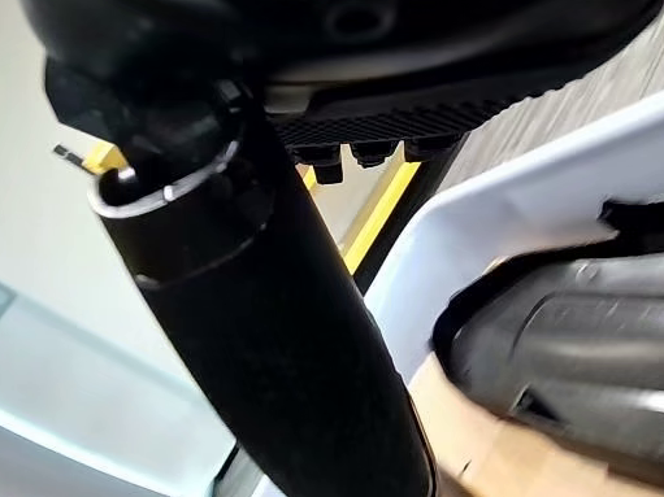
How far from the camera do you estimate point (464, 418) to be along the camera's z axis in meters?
0.253

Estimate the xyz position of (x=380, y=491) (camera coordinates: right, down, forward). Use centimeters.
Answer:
(0.9, 4.5, 7.4)

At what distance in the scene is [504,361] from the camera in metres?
0.216

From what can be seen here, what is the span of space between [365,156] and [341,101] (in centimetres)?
4.3

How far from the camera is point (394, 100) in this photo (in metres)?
0.065

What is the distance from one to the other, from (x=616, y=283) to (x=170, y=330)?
0.209 metres

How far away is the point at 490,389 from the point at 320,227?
0.191 meters

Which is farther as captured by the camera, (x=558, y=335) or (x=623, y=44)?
(x=558, y=335)

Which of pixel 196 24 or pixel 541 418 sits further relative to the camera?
pixel 541 418

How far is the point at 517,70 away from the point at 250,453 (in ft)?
0.252

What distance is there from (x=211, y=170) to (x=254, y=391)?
3.5 cm

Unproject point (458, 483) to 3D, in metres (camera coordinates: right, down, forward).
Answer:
(0.070, 0.131, 0.226)

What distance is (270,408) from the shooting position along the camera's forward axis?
65 millimetres

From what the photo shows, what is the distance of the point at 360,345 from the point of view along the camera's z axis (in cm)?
6.7

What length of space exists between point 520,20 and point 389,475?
0.076 meters

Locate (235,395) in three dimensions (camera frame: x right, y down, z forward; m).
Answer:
(-0.016, 0.024, 0.064)

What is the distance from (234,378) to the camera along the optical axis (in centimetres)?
6.3

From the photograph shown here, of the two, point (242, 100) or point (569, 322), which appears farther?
point (569, 322)

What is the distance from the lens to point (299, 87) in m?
0.059

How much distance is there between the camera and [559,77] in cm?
6.1

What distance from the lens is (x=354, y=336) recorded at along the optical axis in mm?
66
